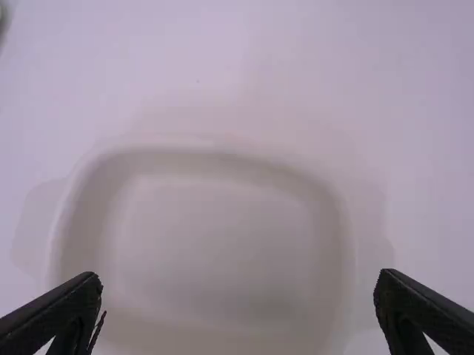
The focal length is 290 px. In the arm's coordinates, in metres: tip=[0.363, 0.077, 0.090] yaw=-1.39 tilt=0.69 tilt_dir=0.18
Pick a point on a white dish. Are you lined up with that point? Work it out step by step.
White dish: at (215, 222)
Spot straight below the gripper: (240, 266)
Error right in the picture ≈ -0.018 m
Error up in the picture ≈ 0.033 m
Picture right, in the arm's axes = (cos(yaw), sin(yaw)) = (cos(-1.39), sin(-1.39)) = (0.180, -0.984)
Picture up, in the arm's axes = (-sin(yaw), cos(yaw)) = (0.984, 0.180)
Move = error right × picture right + error up × picture up = -0.018 × (0.180, -0.984) + 0.033 × (0.984, 0.180) = (0.029, 0.024) m
Goal = tip + move = (0.363, 0.077) + (0.029, 0.024) = (0.392, 0.101) m
Distance to move = √(0.029² + 0.024²) = 0.038 m
Lined up (within 0.02 m)? 0.038 ≥ 0.02, so no
